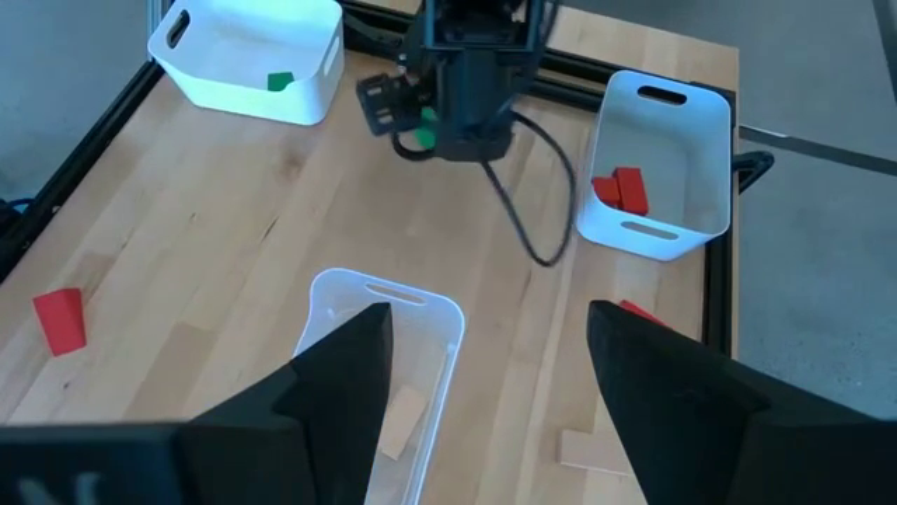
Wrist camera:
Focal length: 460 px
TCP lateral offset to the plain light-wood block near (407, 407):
left 5 cm
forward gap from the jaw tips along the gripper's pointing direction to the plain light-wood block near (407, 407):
25 cm
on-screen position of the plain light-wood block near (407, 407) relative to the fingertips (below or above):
below
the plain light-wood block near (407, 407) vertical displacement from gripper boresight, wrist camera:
down 23 cm
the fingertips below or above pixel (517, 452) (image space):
above
